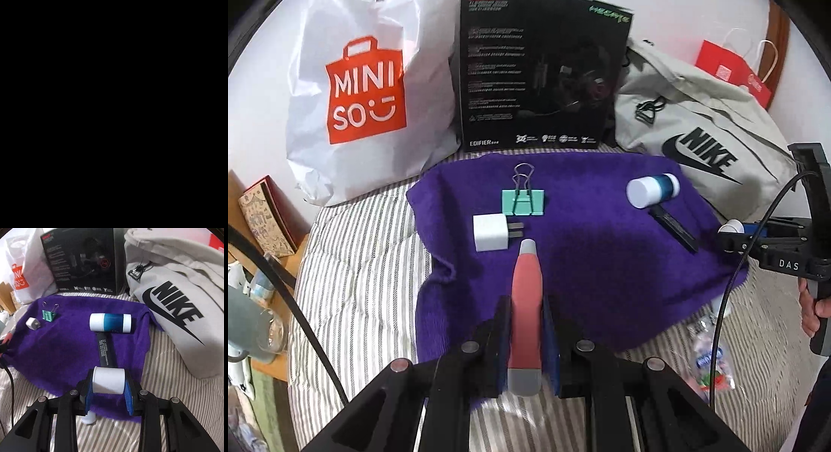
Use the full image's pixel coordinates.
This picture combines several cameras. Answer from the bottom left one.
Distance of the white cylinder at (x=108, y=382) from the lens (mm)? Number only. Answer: 99
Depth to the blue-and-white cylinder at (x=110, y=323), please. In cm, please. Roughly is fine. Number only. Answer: 19
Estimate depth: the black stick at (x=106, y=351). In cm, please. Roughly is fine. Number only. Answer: 18
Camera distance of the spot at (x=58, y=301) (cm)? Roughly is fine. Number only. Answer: 25
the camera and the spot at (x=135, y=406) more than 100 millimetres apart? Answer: No
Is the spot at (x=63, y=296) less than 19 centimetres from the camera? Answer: No
